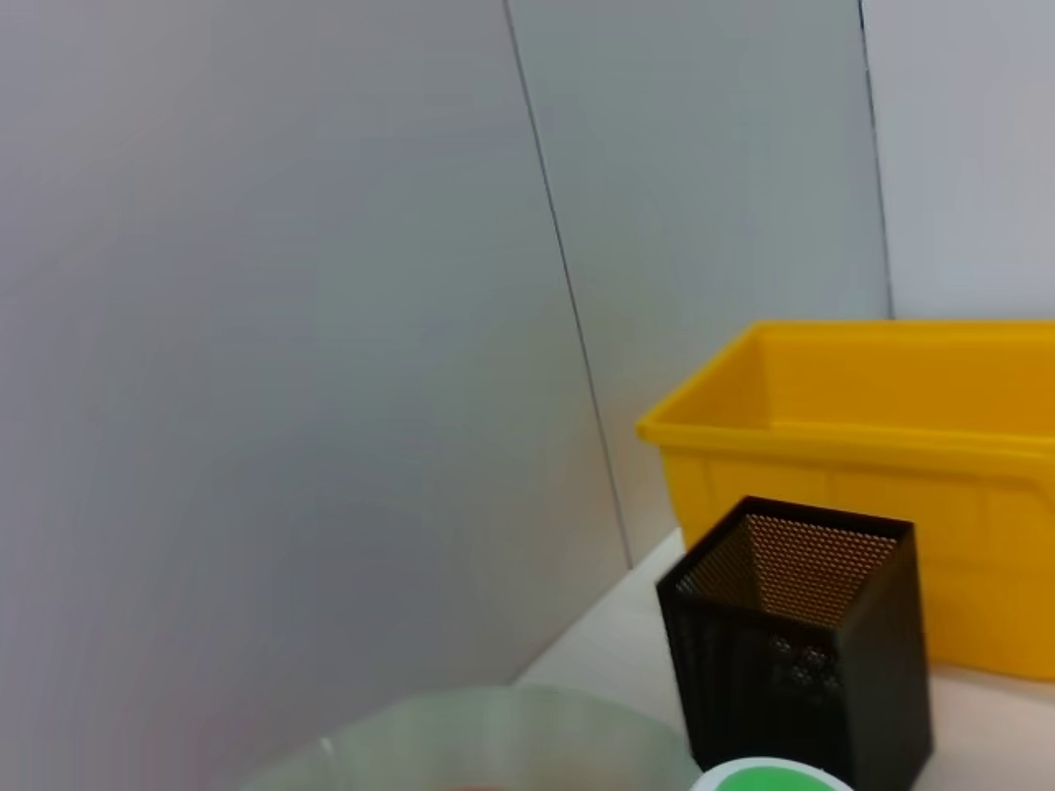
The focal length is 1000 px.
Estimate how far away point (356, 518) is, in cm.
43.3
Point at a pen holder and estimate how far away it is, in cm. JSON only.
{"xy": [806, 661], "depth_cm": 34.2}
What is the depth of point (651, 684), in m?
0.49
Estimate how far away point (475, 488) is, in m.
0.49
